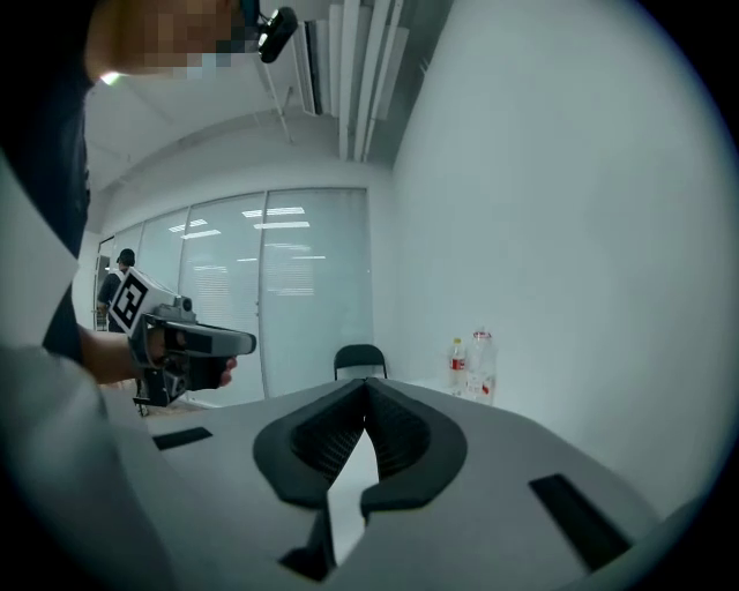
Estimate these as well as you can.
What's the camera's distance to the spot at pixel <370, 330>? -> Depth: 165.6 cm.
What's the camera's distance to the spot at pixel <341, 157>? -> Depth: 172.1 cm.
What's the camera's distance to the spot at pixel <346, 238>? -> Depth: 171.1 cm.
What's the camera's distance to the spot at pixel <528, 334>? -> Depth: 38.8 cm.
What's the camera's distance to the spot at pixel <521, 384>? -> Depth: 38.8 cm.
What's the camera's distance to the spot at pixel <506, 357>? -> Depth: 46.4 cm.
